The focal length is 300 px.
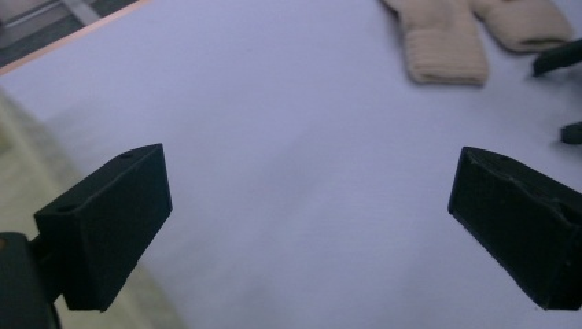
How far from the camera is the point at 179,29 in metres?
0.300

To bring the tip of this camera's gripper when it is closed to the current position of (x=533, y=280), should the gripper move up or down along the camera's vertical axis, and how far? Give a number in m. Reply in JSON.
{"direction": "down", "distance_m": 0.017}

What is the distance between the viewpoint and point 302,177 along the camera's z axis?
0.751 feet

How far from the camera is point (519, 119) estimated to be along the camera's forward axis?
0.259 m

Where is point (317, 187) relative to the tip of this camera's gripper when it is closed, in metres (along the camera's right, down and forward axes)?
(0.011, 0.011, 0.113)

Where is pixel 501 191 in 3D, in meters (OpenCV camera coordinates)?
(0.049, 0.006, 0.068)

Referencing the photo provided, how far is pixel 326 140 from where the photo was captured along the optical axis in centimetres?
24.4

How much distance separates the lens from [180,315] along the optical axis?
0.603 ft

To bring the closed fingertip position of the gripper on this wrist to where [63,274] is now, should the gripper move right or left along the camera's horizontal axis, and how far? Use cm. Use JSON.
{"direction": "left", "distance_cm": 5.4}

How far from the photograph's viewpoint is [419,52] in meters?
0.265

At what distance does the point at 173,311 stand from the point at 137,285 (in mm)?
28

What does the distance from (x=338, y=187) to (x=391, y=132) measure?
0.070 metres

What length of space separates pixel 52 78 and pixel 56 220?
286mm

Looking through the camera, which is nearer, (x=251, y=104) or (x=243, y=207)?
(x=243, y=207)

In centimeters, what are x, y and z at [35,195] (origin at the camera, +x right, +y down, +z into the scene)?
(-16.2, 2.0, 18.8)

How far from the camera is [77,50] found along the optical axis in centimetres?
28.2

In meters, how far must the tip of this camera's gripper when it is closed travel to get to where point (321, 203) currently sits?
0.111

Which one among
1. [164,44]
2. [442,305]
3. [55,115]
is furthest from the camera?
[164,44]

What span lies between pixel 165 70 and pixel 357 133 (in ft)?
0.603

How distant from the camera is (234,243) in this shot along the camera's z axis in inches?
8.07

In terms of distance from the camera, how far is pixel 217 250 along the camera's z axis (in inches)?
7.97

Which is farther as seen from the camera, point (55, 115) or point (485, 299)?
point (55, 115)

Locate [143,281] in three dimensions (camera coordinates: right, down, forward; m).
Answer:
(-0.089, 0.072, 0.180)

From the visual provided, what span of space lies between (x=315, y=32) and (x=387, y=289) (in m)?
0.245

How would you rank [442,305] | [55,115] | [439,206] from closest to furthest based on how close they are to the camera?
[442,305] → [439,206] → [55,115]

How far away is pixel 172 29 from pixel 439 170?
0.934ft

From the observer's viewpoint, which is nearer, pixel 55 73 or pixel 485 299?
pixel 485 299
